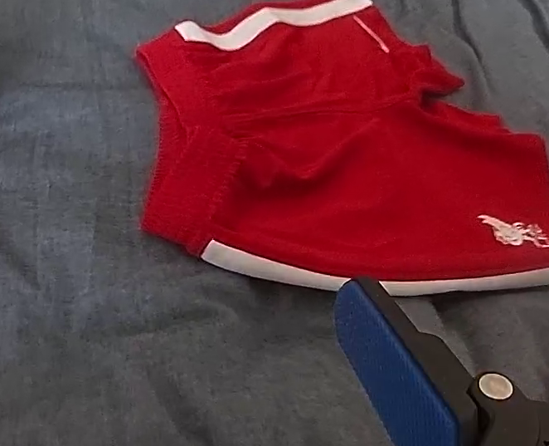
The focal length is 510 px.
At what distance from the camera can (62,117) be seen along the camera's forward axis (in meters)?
0.343

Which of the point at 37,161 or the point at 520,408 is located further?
the point at 37,161

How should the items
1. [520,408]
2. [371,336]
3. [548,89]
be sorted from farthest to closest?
[548,89] > [371,336] > [520,408]

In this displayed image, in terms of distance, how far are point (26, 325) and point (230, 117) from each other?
0.193 metres

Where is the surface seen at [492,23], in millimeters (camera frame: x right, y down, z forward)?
(287, -225, 566)

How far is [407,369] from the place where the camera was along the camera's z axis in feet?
0.289

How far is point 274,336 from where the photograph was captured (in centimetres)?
24.9

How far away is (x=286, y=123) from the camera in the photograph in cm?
35.1

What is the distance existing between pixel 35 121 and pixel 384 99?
268mm

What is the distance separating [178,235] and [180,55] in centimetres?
20.3

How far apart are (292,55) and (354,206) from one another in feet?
0.626

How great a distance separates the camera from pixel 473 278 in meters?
0.275

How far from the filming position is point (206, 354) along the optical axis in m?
0.229

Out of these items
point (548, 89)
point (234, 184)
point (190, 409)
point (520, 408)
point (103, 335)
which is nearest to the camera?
point (520, 408)

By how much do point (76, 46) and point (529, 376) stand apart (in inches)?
17.00

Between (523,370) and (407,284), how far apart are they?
8.5 cm

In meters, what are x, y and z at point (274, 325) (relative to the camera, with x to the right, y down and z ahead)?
(0.001, 0.051, 0.254)

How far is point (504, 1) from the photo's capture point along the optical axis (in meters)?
0.626

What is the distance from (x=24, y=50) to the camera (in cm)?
39.6

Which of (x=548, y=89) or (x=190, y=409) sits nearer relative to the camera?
(x=190, y=409)

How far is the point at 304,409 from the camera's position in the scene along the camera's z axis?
219 mm

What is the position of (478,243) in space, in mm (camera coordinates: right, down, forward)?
(126, 17, 297)

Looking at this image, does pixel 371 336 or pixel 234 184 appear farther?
pixel 234 184
